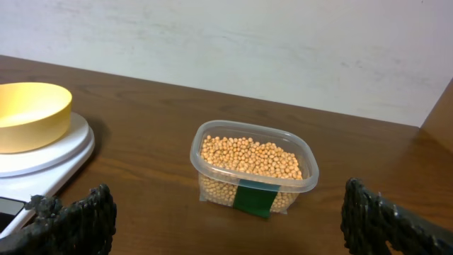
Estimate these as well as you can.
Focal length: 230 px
With the little pale yellow-green bowl at <35, 102> and the green label compared, the object at the greater distance from the fingertips is the little pale yellow-green bowl.
Compared with the jaws, the white scale at <37, 170> is further to the left in the image.
For the white scale at <37, 170> versus the little pale yellow-green bowl at <35, 102> in the camera frame, the vertical direction is down.
